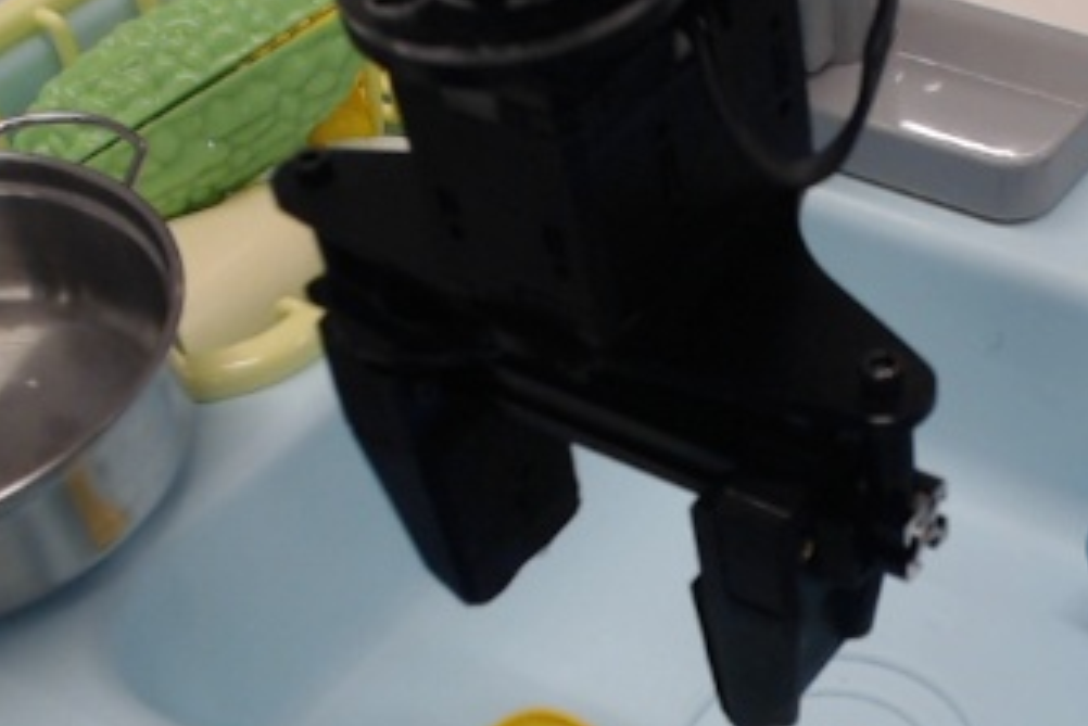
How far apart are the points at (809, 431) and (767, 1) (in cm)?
5.2
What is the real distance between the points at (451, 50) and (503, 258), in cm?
3.7
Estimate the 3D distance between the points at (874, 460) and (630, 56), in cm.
5.5
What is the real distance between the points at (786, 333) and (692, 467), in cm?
2.7
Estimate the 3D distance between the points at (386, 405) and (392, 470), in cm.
1.5
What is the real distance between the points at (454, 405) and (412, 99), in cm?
6.0
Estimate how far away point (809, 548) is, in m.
0.247
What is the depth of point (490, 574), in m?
0.301
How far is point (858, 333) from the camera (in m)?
0.237
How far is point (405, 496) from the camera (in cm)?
28.8
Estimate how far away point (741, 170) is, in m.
0.248
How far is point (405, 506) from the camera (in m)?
0.290
